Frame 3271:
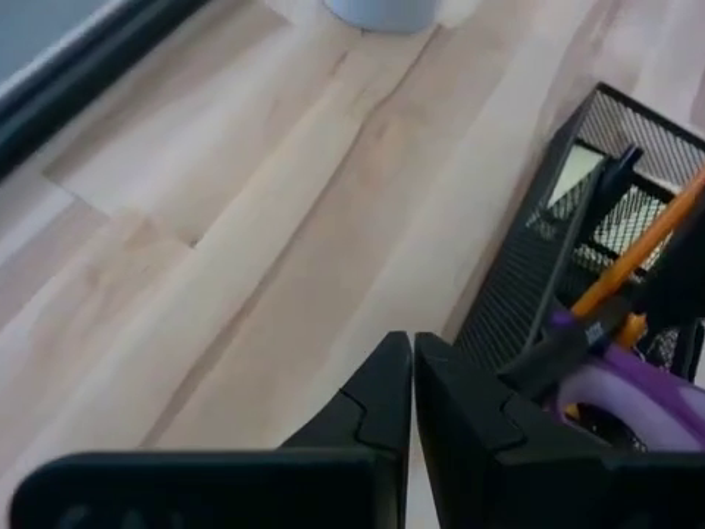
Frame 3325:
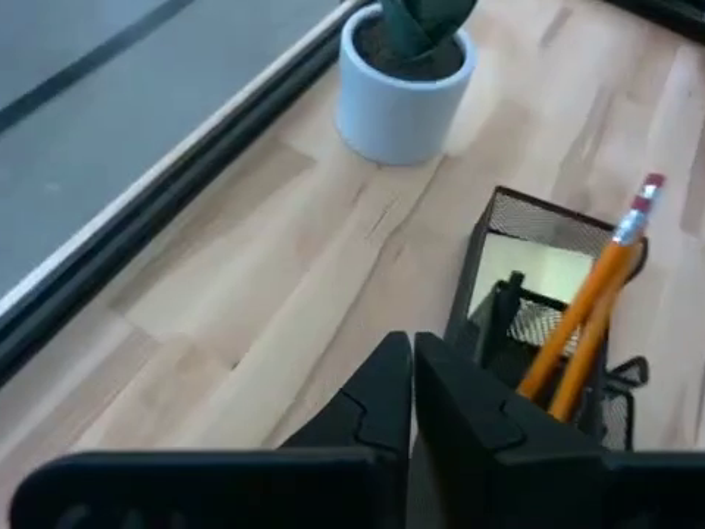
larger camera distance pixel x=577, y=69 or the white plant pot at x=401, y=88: pixel x=577, y=69
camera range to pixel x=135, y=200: 30.5 centimetres
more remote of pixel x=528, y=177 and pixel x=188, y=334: pixel x=528, y=177
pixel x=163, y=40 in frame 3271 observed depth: 28.8 centimetres
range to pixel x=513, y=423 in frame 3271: 6.3 centimetres
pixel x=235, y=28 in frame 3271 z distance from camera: 30.1 centimetres
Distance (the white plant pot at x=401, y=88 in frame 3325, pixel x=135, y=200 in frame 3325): 18.4 centimetres
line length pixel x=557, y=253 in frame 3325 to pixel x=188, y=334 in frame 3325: 24.8 centimetres
